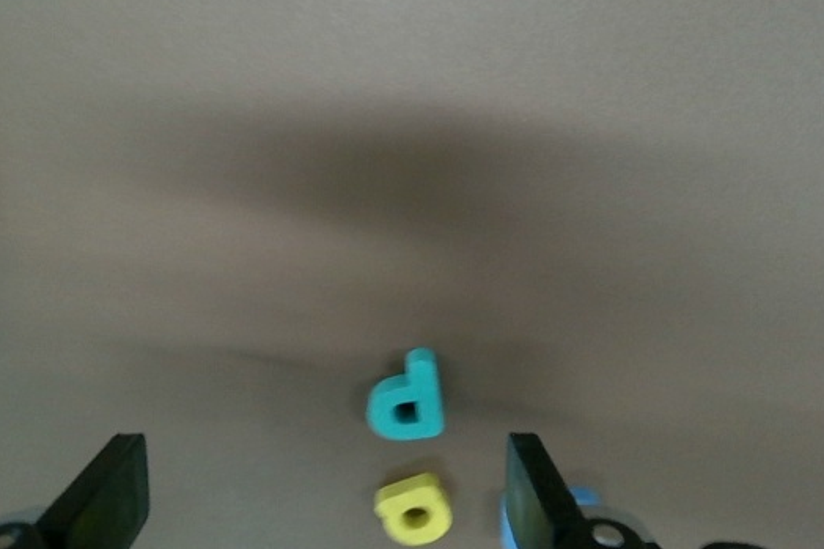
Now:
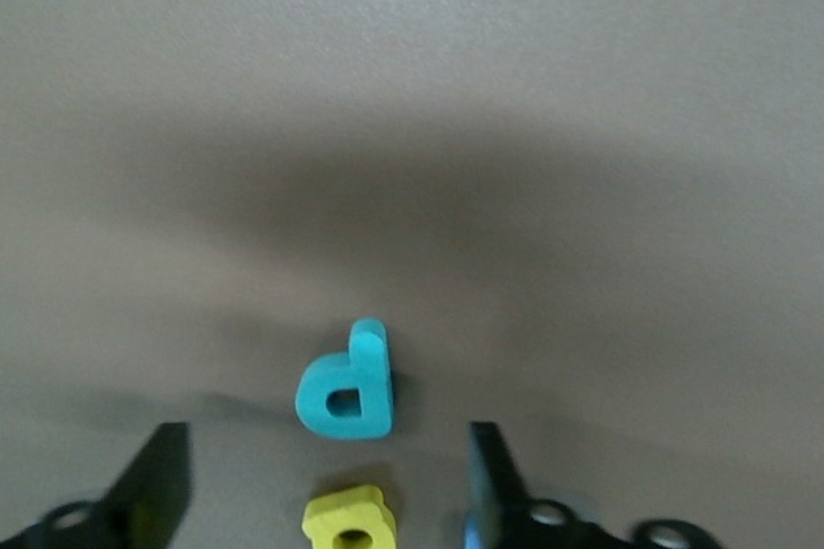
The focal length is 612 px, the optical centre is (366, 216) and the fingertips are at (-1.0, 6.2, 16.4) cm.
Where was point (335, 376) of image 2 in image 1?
[396, 394]
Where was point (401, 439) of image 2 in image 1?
[452, 435]
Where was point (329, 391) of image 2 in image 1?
[392, 405]
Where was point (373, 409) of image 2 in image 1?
[428, 417]
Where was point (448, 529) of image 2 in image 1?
[492, 503]
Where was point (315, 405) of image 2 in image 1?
[382, 416]
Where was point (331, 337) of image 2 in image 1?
[391, 362]
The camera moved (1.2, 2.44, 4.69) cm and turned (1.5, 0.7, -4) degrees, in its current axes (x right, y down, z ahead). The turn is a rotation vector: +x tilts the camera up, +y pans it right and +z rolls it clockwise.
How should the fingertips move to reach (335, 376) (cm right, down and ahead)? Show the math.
In image 1: (396, 394)
Lens distortion: small
Corrected for the turn = (396, 394) rotated by (-1.5, -0.7, 4) degrees = (376, 413)
Shift in x = 376 − 335 = 41 px
Pixels from centre = 376 − 366 = 10 px
Depth = (focal length × move right − pixels from centre × move ahead) ÷ shift = (612 × 1.2 − 10 × 4.69) ÷ 41 = (734.4 − 46.9) ÷ 41 = 687.5 ÷ 41 = 16.8 cm
Right of the camera = (x − centre x) × depth ÷ focal length = (335 − 366) × 16.8 ÷ 612 = -0.9 cm
Down from the camera = (y − centre y) × depth ÷ focal length = (376 − 216) × 16.8 ÷ 612 = 4.4 cm
From the fingertips = (right, down, depth) − fingertips = (-0.9, 4.4, 16.8) − (-1.0, 6.2, 16.4) = (0.1, -1.8, 0.4) cm
Between the fingers? maybe
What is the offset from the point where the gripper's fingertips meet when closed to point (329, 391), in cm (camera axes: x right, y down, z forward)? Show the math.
In image 1: (392, 405)
Lens distortion: small
Corrected for the turn = (392, 405) rotated by (-1.5, -0.7, 4) degrees = (371, 424)
Shift in x = 371 − 329 = 42 px
Pixels from centre = 371 − 366 = 5 px
Depth = (focal length × move right − pixels from centre × move ahead) ÷ shift = (612 × 1.2 − 5 × 4.69) ÷ 42 = (734.4 − 23.45) ÷ 42 = 710.95 ÷ 42 = 16.9 cm
Right of the camera = (x − centre x) × depth ÷ focal length = (329 − 366) × 16.9 ÷ 612 = -1.0 cm
Down from the camera = (y − centre y) × depth ÷ focal length = (391 − 216) × 16.9 ÷ 612 = 4.8 cm
From the fingertips = (right, down, depth) − fingertips = (-1.0, 4.8, 16.9) − (-1.0, 6.2, 16.4) = (0.0, -1.4, 0.5) cm
Between the fingers? maybe
